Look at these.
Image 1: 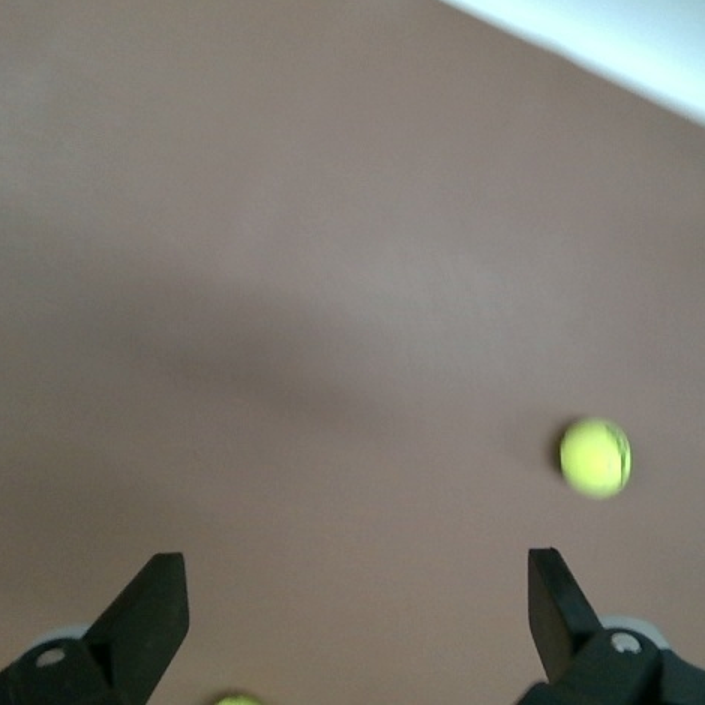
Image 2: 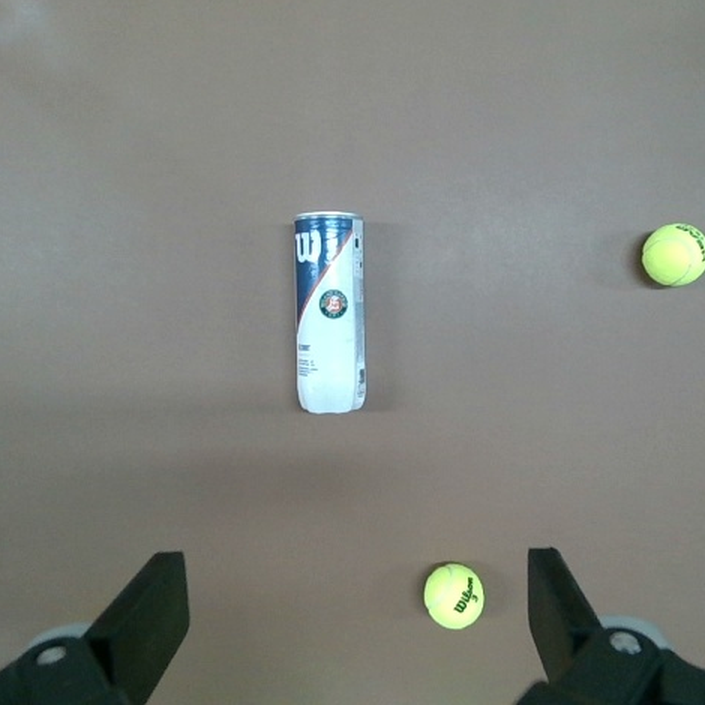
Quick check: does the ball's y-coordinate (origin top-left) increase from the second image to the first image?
no
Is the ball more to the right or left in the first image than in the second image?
right
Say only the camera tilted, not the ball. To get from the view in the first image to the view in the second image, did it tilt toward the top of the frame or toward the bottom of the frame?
toward the top of the frame
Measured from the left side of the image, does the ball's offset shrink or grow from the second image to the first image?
grow
